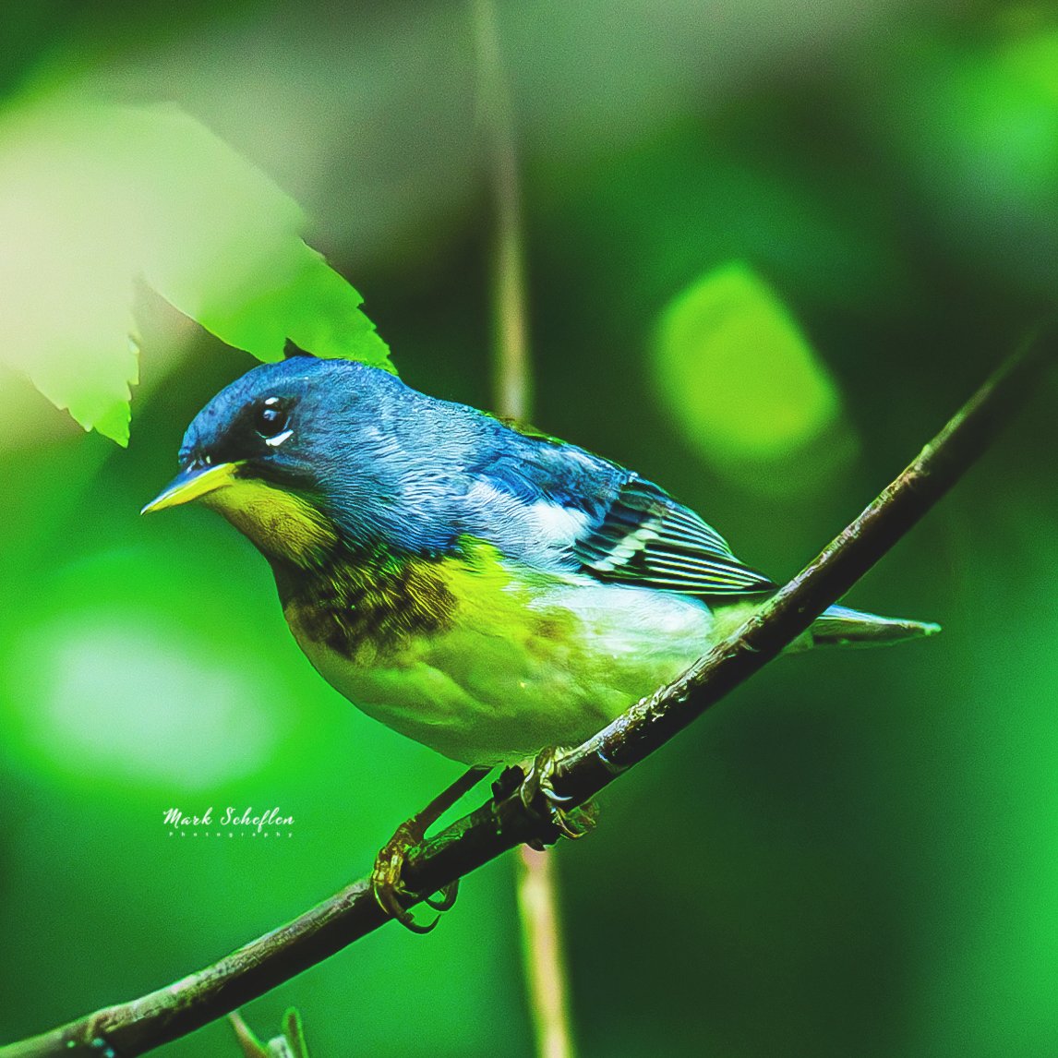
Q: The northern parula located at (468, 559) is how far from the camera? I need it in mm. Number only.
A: 206
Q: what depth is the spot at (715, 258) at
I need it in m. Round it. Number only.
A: 0.23
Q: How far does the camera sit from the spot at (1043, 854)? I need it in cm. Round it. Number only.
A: 21
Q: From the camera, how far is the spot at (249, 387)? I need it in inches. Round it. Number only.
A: 8
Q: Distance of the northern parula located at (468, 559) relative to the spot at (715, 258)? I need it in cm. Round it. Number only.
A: 6
